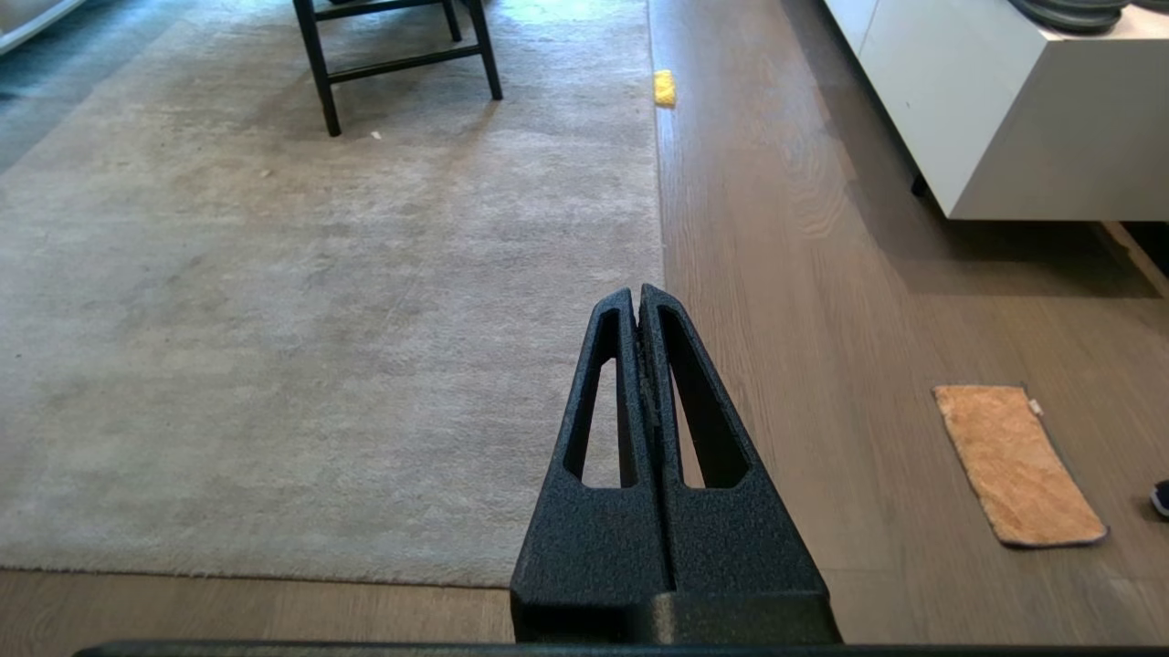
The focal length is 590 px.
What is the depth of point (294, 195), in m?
1.225
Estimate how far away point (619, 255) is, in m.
1.095
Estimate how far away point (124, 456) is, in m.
0.843
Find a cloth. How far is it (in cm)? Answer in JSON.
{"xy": [1016, 464], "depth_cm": 81.1}
